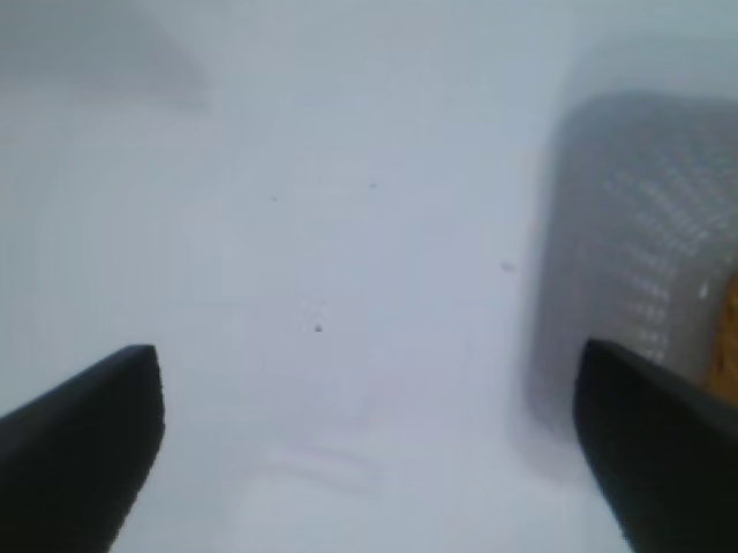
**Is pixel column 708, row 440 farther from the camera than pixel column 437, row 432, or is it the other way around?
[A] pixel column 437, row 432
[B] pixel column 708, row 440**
[A]

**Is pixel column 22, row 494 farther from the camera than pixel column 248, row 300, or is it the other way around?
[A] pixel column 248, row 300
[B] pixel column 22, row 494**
[A]

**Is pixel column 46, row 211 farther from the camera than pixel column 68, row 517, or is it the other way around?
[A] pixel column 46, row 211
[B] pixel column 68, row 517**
[A]

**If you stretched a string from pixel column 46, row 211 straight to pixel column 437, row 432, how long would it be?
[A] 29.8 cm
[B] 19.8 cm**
[B]

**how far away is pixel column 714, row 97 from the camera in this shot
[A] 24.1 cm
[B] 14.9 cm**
[A]

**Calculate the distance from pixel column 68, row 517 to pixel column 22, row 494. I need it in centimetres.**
1.4 cm.

